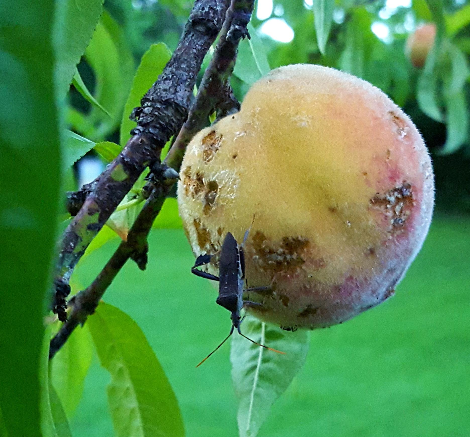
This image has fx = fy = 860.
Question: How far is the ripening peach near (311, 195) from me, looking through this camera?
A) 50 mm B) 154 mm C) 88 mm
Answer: B)

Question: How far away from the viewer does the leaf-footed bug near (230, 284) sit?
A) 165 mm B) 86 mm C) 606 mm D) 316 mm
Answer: A)

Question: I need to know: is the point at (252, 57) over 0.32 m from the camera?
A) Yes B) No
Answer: B)

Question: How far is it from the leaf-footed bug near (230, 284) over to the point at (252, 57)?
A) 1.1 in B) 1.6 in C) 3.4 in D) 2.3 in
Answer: D)

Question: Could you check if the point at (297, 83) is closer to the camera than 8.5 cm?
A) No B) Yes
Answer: A)

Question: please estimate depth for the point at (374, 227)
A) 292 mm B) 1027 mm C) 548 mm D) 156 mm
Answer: D)

